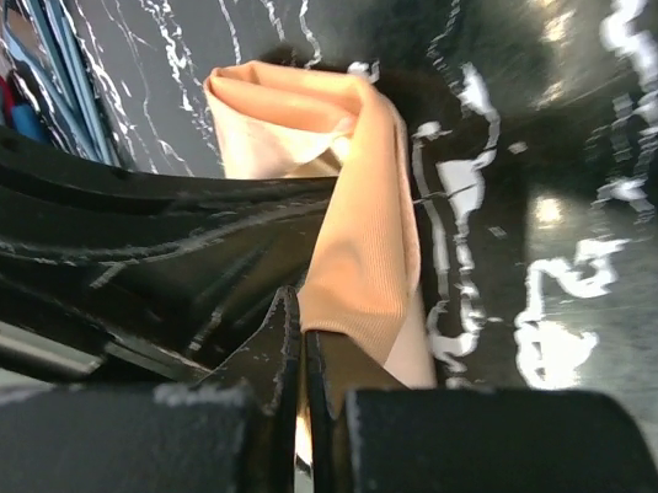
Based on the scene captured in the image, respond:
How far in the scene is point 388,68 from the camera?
149mm

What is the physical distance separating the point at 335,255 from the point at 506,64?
0.066m

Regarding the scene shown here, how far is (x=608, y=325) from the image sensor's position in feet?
0.465

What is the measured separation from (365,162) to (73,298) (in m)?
0.088

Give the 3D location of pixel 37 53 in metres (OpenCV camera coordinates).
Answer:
(-0.217, -0.144, 0.344)

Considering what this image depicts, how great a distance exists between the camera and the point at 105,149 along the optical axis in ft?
1.123

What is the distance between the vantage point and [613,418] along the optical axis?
0.034 m

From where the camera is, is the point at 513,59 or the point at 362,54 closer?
the point at 513,59

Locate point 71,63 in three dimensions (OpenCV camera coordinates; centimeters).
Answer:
(-17.1, -12.2, 30.9)

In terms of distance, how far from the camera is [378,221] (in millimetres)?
137

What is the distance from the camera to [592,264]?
13.6 cm

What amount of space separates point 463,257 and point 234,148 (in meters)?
0.094

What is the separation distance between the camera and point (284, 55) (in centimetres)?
17.6

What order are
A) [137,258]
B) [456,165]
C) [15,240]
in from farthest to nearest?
[456,165], [137,258], [15,240]

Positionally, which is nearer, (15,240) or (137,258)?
(15,240)

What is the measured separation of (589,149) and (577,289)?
1.72 inches

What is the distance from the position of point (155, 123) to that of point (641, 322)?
0.254 metres

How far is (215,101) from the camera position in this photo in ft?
0.590

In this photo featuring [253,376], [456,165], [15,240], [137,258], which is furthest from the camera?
[456,165]

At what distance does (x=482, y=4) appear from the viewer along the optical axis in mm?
120

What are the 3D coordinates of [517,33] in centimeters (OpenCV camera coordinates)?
(4.6, -5.2, 11.8)

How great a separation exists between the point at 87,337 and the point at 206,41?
13.8cm

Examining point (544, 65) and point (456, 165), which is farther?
point (456, 165)
